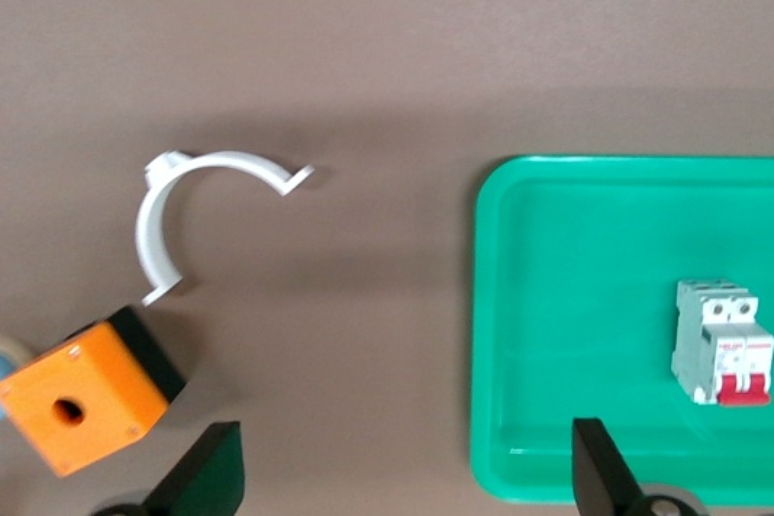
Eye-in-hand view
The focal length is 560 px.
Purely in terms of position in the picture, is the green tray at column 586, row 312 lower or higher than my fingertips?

In the picture, the green tray at column 586, row 312 appears higher than the fingertips.

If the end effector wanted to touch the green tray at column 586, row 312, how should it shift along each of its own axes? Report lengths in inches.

Move 4.6 inches right, 1.3 inches down and 9.5 inches forward.

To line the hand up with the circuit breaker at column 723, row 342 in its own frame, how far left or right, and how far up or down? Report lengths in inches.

It's 7.3 inches right and 1.3 inches down.

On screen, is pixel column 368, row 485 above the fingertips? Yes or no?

No.

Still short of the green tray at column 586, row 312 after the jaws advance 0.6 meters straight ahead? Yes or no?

No

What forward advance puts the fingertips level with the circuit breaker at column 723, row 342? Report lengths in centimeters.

Around 17.6 centimeters forward.

